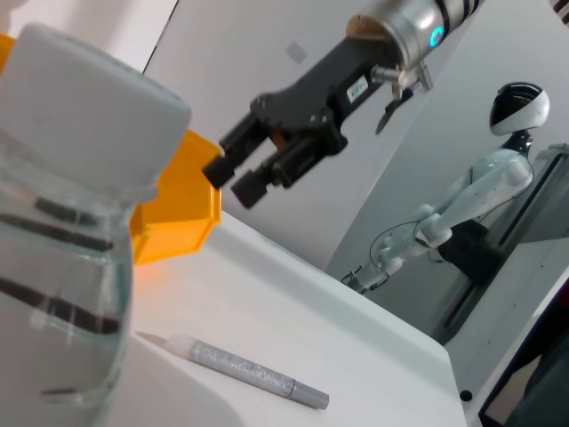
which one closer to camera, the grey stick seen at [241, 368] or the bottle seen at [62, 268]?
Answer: Closer: the bottle
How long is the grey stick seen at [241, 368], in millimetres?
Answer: I make the grey stick seen at [241, 368] about 142 millimetres.
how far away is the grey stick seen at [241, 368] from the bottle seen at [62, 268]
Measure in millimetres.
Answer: ~315 millimetres
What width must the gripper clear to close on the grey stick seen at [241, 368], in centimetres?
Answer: It measures about 1.7 centimetres.
